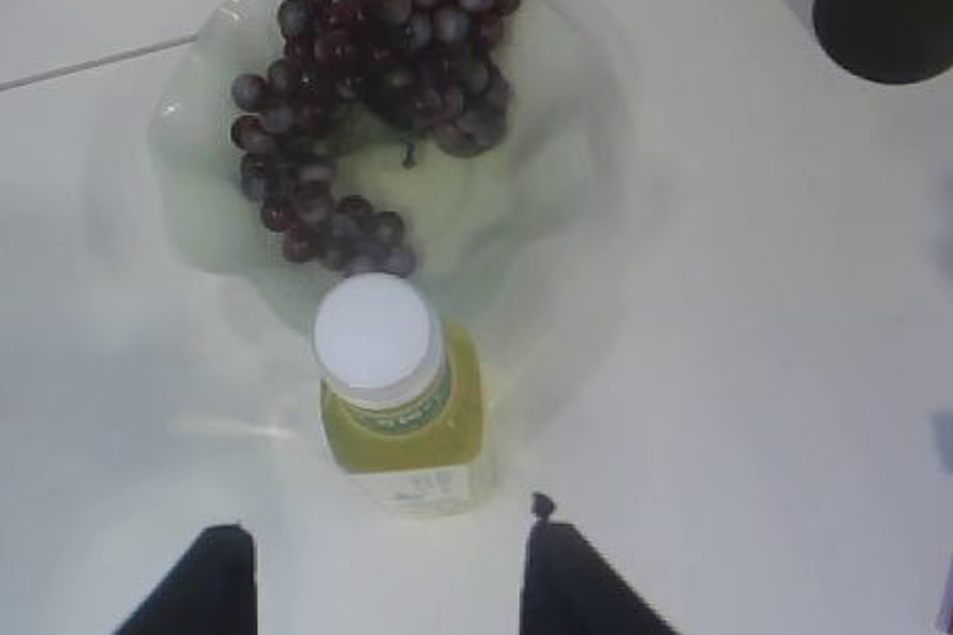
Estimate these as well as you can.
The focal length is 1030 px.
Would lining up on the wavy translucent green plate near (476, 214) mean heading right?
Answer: Yes.
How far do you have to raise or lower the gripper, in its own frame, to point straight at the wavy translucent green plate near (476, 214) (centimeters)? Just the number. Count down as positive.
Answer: 6.6
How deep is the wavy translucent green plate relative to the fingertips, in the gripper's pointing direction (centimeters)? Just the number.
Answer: 42.7
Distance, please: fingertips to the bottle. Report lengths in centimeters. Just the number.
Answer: 20.0
